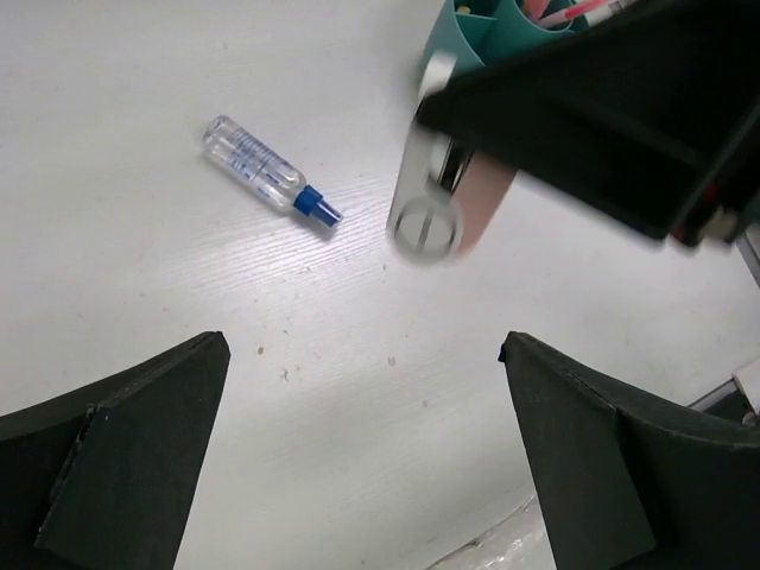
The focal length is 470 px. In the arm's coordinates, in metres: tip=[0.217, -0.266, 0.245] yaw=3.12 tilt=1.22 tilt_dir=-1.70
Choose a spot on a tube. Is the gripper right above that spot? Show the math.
Tube: pixel (265, 170)
Spot straight below the gripper: (290, 401)
Gap right in the picture ~ -0.034 m
Gap up in the picture ~ 0.182 m
Picture right, in the arm's axes = (cos(yaw), sin(yaw)) = (cos(3.12), sin(3.12)) = (-1.000, 0.022)
Picture up, in the arm's axes = (-sin(yaw), cos(yaw)) = (-0.022, -1.000)
Move = gap right * picture right + gap up * picture up = -0.034 * (-1.000, 0.022) + 0.182 * (-0.022, -1.000) = (0.030, -0.183) m
Goal = tip + move = (0.217, -0.266) + (0.030, -0.183) = (0.247, -0.449) m
Length of the move = sqrt(0.030**2 + (-0.183)**2) = 0.185 m
Lined up (within 0.02 m)? 0.185 >= 0.02, so no
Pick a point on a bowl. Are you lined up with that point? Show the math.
Bowl: pixel (474, 39)
Spot straight below the gripper: (290, 401)
Gap right in the picture ~ 0.136 m
Gap up in the picture ~ 0.314 m
Picture right, in the arm's axes = (cos(yaw), sin(yaw)) = (cos(3.12), sin(3.12)) = (-1.000, 0.022)
Picture up, in the arm's axes = (-sin(yaw), cos(yaw)) = (-0.022, -1.000)
Move = gap right * picture right + gap up * picture up = 0.136 * (-1.000, 0.022) + 0.314 * (-0.022, -1.000) = (-0.143, -0.311) m
Goal = tip + move = (0.217, -0.266) + (-0.143, -0.311) = (0.074, -0.577) m
Length of the move = sqrt((-0.143)**2 + (-0.311)**2) = 0.342 m
Lined up (within 0.02 m)? 0.342 >= 0.02, so no
